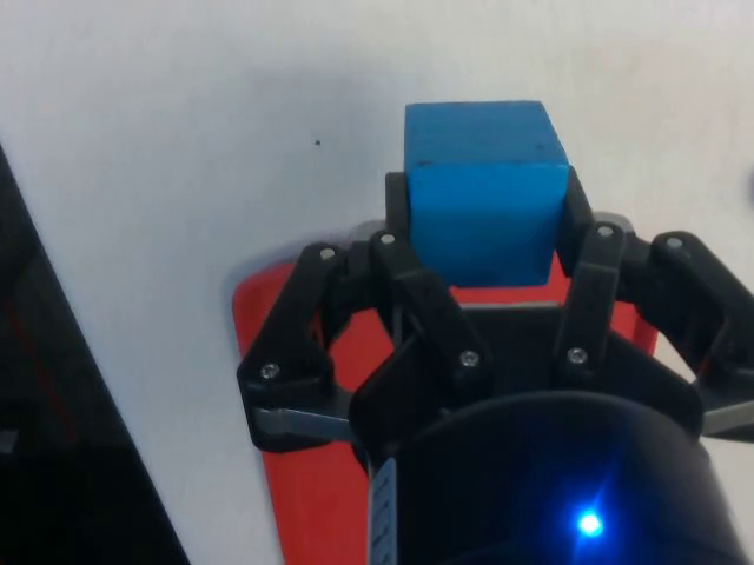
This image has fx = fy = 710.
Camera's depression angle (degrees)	56
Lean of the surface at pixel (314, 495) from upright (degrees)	89
